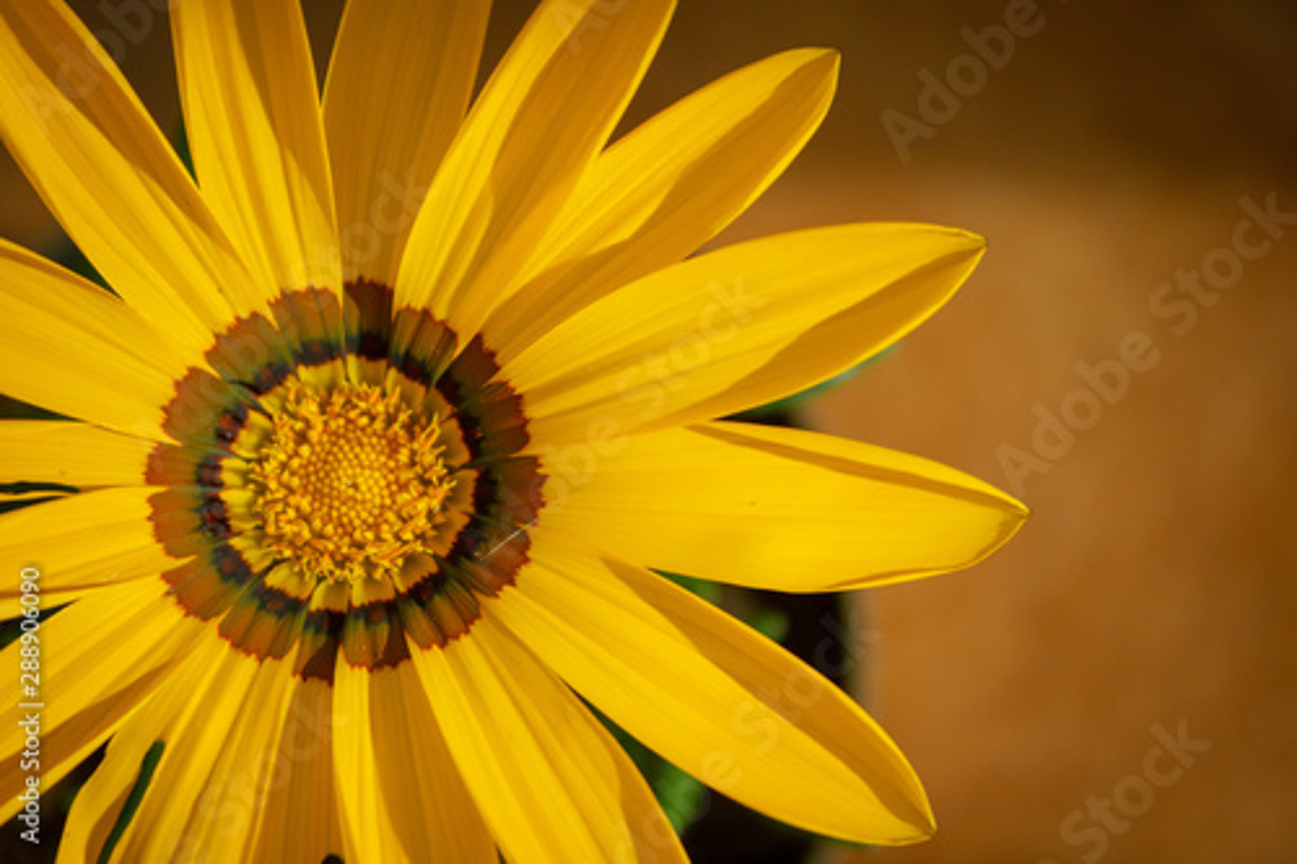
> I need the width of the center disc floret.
1.3 centimetres
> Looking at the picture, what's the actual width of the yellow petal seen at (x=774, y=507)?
1.0 centimetres
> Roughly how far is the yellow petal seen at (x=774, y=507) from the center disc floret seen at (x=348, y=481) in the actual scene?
3.0 centimetres
